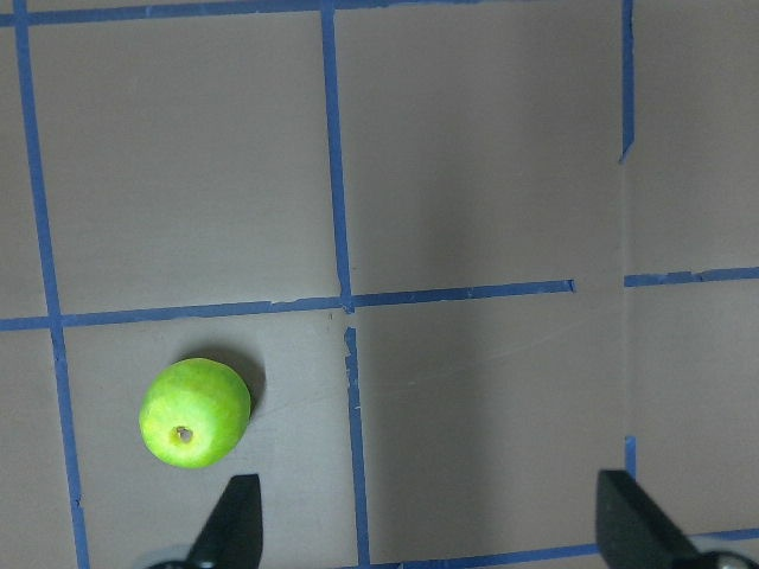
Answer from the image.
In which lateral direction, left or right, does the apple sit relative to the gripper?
left
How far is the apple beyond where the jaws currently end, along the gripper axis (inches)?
9.3
